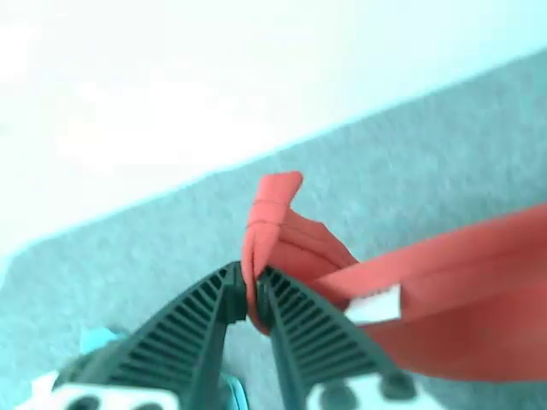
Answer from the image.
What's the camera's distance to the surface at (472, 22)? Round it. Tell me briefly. Its depth is about 0.45 m.
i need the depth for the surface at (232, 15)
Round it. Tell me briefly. Depth: 0.42 m.
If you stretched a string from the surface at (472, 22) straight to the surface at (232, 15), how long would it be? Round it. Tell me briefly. The distance is about 0.28 m.
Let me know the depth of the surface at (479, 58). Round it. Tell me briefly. Looks like 0.48 m.
